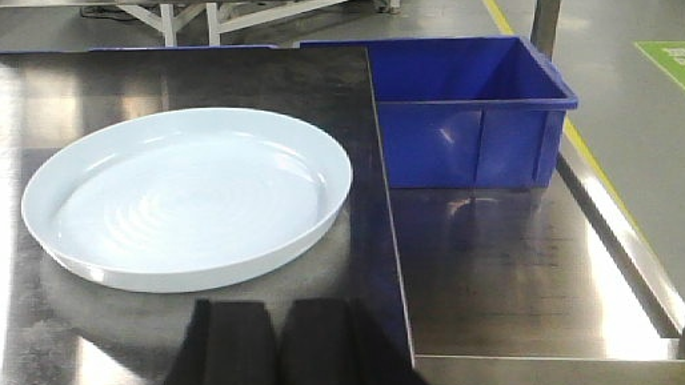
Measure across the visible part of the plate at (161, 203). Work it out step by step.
Real size ≈ 17.5 cm
Edges: (23, 219), (349, 182)
Size in pixels = √((349 − 23)² + (219 − 182)²) = 328 px
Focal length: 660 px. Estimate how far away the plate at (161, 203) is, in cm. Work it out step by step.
Depth = focal length × real size ÷ size in pixels = 660 × 17.5 ÷ 328 = 35.2 cm
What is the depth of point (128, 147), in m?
0.44
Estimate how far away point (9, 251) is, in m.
0.36
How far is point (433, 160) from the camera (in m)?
1.11
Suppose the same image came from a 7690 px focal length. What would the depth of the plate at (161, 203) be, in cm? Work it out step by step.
Depth = focal length × real size ÷ size in pixels = 7690 × 17.5 ÷ 328 = 410.3 cm
